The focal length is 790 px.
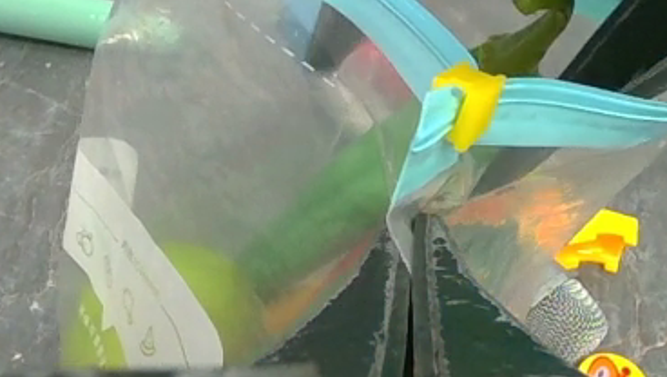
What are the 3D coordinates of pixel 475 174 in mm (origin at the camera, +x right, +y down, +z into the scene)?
(26, -3, 140)

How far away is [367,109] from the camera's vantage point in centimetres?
16.3

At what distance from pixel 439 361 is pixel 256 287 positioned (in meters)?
0.12

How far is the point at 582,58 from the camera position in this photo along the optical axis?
5.83 inches

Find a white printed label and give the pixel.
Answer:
(120, 260)

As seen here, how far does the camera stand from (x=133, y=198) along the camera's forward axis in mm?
225

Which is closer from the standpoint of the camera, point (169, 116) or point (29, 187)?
point (169, 116)

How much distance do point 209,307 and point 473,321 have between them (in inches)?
5.23

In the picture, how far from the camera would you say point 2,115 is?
468 mm

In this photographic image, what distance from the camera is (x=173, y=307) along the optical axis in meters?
0.22

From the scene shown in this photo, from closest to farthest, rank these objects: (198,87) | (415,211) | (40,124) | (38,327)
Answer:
1. (415,211)
2. (198,87)
3. (38,327)
4. (40,124)

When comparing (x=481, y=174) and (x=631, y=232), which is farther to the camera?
(x=631, y=232)

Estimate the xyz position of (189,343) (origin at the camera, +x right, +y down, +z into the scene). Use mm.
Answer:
(-38, 41, 221)

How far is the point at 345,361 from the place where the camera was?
8.2 cm

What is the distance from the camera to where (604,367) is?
14.81 inches

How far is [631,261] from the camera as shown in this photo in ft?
1.50

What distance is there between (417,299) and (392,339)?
0.51 inches

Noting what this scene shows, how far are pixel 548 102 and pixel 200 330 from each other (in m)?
0.12
